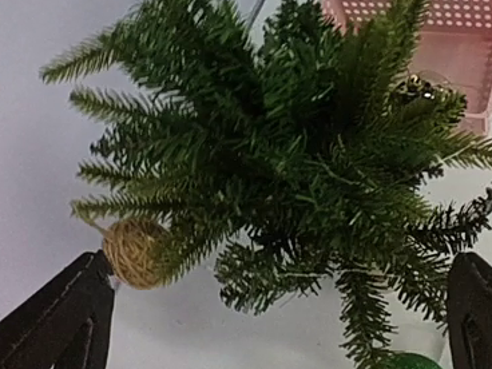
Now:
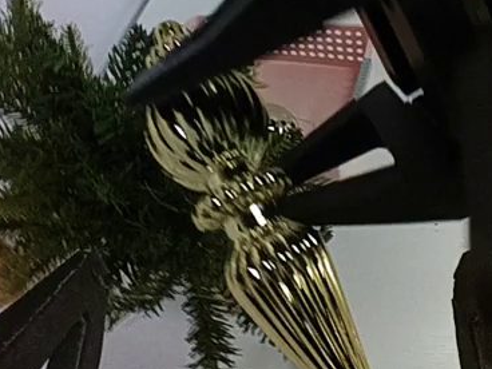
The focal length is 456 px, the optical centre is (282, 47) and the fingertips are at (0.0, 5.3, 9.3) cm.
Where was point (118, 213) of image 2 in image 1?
[290, 188]
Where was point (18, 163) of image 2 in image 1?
[177, 142]
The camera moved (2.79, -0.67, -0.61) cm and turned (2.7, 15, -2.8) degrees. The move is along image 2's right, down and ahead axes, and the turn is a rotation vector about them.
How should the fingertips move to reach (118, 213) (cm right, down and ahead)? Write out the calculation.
Match in image 1: (290, 188)
Lens distortion: too large to triangulate
Depth ≈ 21.7 cm
Right of the camera ≈ -8.6 cm
Down from the camera ≈ 8.6 cm
From the fingertips = (right, down, depth) - fingertips = (-8.6, 8.6, 21.7) - (0.0, 5.3, 9.3) = (-8.6, 3.3, 12.4) cm
Would the fingertips close on that exact spot? no
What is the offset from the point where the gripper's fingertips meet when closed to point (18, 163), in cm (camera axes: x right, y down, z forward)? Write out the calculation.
Match in image 1: (177, 142)
Lens distortion: too large to triangulate
Depth ≈ 21.5 cm
Right of the camera ≈ -14.5 cm
Down from the camera ≈ 6.3 cm
From the fingertips = (right, down, depth) - fingertips = (-14.5, 6.3, 21.5) - (0.0, 5.3, 9.3) = (-14.5, 1.0, 12.2) cm
Would the fingertips close on that exact spot? no
